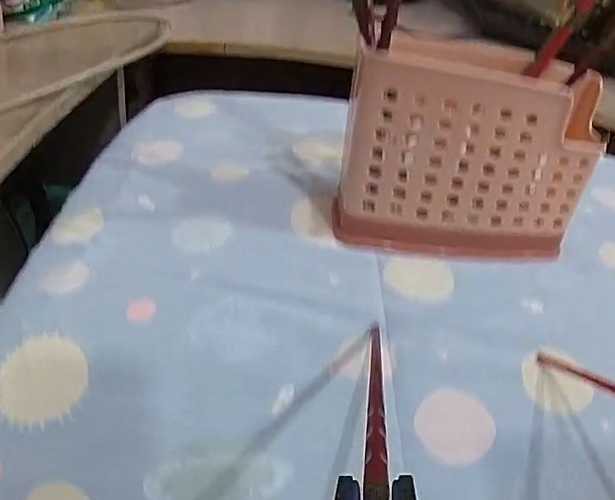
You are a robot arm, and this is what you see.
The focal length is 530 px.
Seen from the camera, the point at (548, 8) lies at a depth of 74.0cm.
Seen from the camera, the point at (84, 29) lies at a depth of 58.6cm.
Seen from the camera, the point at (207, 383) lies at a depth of 28.5cm.
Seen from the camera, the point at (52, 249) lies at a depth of 36.6cm.
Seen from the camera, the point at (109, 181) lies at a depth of 43.6cm.
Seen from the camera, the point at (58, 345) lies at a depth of 29.8cm.
